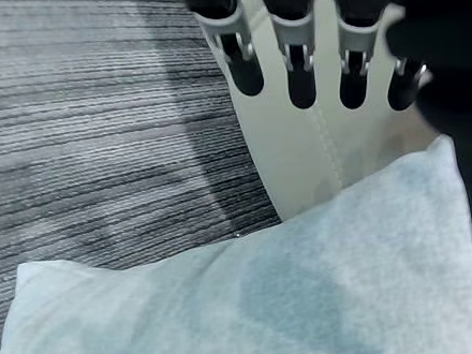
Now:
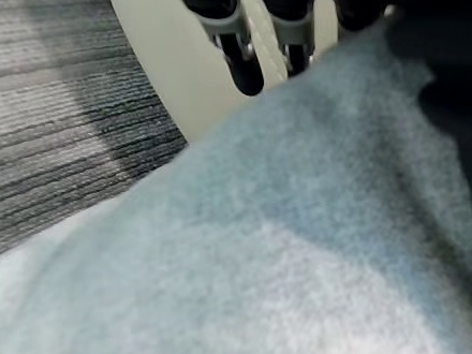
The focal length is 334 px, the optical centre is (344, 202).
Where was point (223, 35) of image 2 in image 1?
on the gripper
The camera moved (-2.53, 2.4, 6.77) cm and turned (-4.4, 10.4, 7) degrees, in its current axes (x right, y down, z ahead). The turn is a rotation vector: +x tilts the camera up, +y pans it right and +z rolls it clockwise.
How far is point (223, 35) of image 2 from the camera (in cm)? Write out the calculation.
Same point in image 1: it moves with the camera, so can't triangulate
Depth ≈ 13.2 cm
